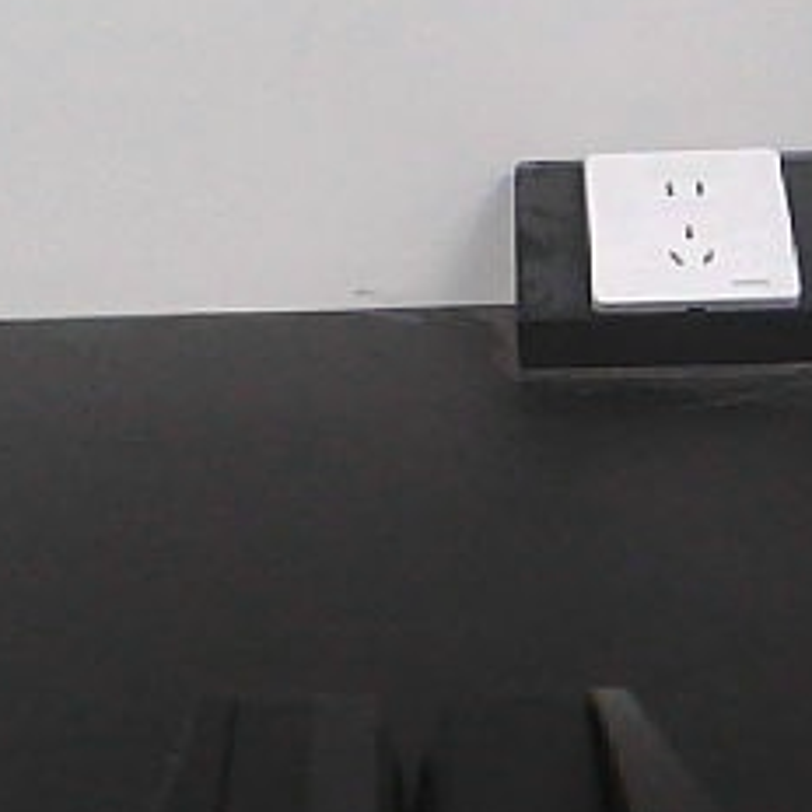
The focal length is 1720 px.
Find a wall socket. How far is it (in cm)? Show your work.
Pixel: (687, 222)
Edge pixels: (590, 234), (790, 226)
Span in the image = √((790 − 590)² + (234 − 226)²) = 200 px
Physical span ≈ 8.3 cm
Depth = focal length × physical span ÷ span in the image = 1720 × 8.3 ÷ 200 = 71.4 cm
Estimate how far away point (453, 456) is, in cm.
63.5
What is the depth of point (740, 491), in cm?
59.4
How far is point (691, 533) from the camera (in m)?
0.566
